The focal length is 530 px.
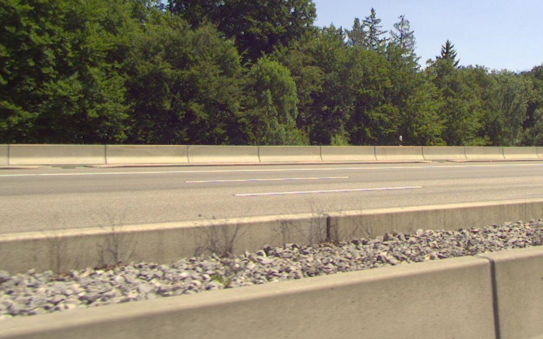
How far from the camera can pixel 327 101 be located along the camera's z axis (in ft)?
233

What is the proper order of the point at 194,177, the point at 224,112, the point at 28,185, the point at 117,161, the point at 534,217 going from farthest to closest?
the point at 224,112
the point at 117,161
the point at 194,177
the point at 28,185
the point at 534,217

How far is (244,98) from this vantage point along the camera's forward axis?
152 feet

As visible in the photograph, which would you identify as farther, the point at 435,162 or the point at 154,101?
the point at 154,101

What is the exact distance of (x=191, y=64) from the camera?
41245 millimetres

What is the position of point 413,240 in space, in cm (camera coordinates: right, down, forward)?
(118, 57, 435)

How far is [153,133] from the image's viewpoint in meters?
40.1

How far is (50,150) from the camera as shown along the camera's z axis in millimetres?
21656

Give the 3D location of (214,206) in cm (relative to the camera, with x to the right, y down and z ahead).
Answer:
(-106, 68, 1027)

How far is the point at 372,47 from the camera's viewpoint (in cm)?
7039

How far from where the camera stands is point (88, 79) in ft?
117

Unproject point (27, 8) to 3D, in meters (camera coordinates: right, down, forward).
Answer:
(-16.11, -10.31, 35.73)

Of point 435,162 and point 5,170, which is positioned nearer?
point 5,170

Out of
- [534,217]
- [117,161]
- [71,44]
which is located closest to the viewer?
[534,217]

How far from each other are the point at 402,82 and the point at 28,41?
155ft

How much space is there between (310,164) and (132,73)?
21.6 m

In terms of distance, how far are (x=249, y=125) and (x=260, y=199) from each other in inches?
1314

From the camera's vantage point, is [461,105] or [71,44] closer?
[71,44]

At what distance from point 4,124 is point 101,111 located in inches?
275

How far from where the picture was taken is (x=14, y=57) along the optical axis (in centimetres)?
3355

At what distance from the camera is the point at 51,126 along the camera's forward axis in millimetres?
35127

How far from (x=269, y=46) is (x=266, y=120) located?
3125cm

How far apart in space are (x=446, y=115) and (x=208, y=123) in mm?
40932
